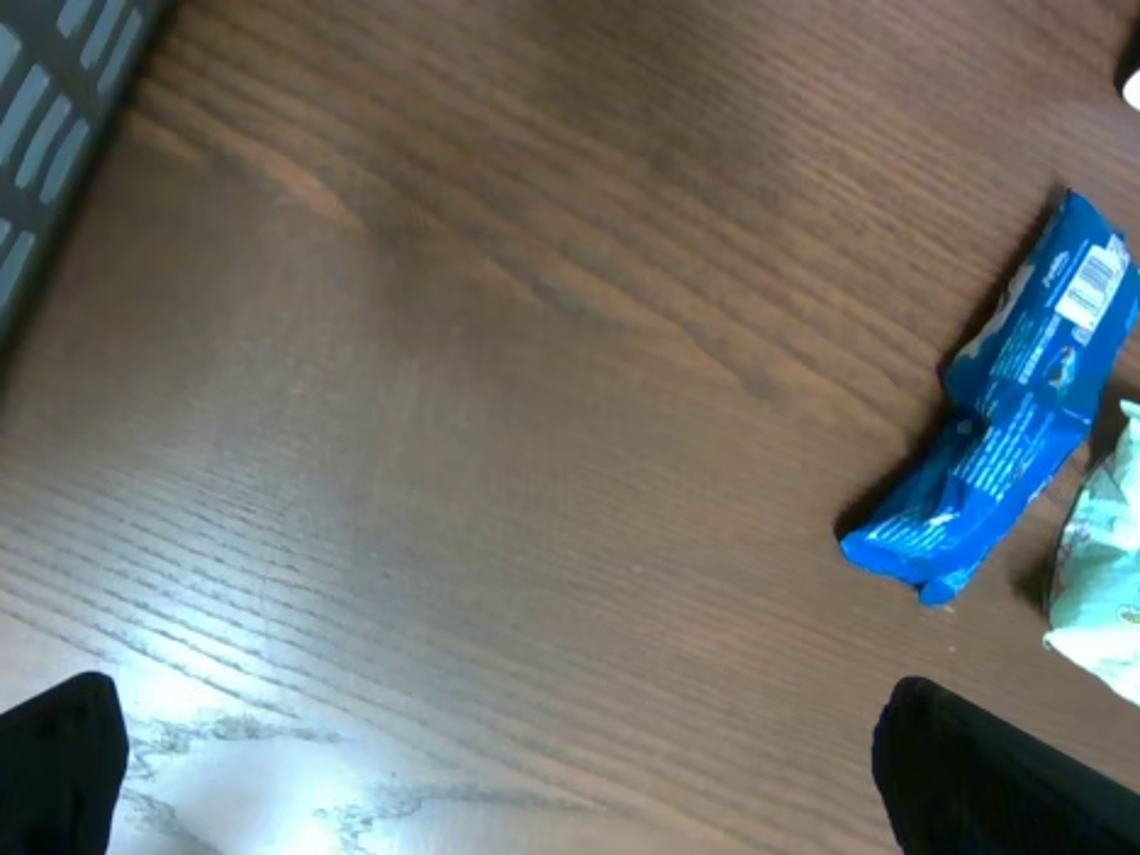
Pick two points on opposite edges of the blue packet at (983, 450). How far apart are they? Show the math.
Actual span ≈ 16.0 cm
Endpoints: (897, 576), (1124, 244)
Span in the image = √((1124 − 897)² + (576 − 244)²) = 402 px
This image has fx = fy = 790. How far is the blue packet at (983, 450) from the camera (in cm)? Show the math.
Depth = focal length × actual span ÷ span in the image = 790 × 16.0 ÷ 402 = 31.4 cm
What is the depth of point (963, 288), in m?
0.336
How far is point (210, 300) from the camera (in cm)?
28.1
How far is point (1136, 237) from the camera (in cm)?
35.1
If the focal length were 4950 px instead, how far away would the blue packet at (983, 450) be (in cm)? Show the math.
Depth = focal length × actual span ÷ span in the image = 4950 × 16.0 ÷ 402 = 197.0 cm
